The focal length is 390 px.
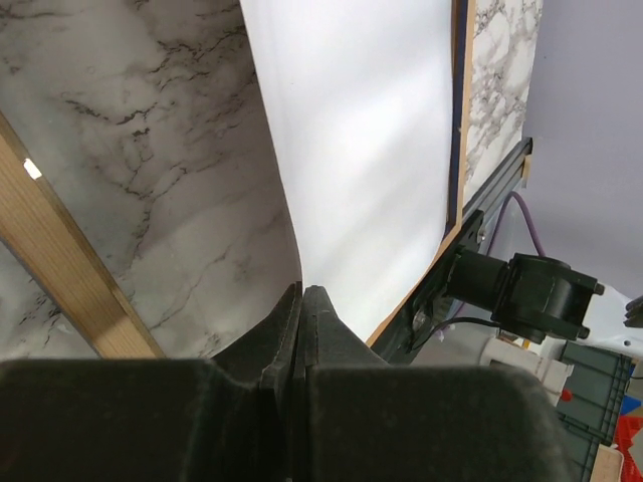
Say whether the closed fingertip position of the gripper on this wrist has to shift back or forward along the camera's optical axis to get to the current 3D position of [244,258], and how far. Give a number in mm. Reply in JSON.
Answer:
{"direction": "forward", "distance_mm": 63}

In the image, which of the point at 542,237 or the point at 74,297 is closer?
the point at 74,297

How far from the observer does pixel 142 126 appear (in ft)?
0.485

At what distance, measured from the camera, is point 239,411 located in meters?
0.045

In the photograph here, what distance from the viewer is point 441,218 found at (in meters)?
0.403

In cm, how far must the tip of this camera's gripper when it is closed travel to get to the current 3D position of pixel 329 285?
12.5

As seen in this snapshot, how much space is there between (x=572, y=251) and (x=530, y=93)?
0.298m

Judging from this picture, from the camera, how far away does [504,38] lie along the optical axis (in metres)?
0.429

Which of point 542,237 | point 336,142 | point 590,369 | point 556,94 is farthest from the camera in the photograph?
point 590,369

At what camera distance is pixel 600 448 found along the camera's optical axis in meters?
1.862

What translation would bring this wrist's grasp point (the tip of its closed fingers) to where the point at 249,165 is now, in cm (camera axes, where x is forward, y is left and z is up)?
(4.6, 3.1, 5.9)

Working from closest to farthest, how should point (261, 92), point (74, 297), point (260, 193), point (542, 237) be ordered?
point (74, 297) → point (261, 92) → point (260, 193) → point (542, 237)

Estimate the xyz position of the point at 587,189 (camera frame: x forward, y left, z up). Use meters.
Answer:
(0.628, -0.424, 0.091)

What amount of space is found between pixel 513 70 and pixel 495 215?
0.213 metres

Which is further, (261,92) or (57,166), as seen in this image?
(261,92)

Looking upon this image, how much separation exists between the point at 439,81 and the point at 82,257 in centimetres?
29.0

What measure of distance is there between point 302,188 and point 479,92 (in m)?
0.289

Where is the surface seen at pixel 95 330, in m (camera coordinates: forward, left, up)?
(0.138, 0.081, -0.030)

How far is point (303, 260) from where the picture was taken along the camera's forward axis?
24.3 centimetres

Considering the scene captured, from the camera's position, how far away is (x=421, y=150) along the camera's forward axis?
0.328 m

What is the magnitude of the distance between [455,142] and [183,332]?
0.292 m

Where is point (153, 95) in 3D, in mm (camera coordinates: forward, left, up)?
(148, 65, 57)

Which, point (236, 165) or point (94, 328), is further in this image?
point (236, 165)

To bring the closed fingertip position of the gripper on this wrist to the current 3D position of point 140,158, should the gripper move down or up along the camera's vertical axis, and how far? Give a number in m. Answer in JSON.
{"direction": "up", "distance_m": 0.053}

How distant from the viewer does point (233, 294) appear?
213 millimetres

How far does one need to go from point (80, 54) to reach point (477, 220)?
1.600ft

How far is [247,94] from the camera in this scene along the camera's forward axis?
7.16 inches
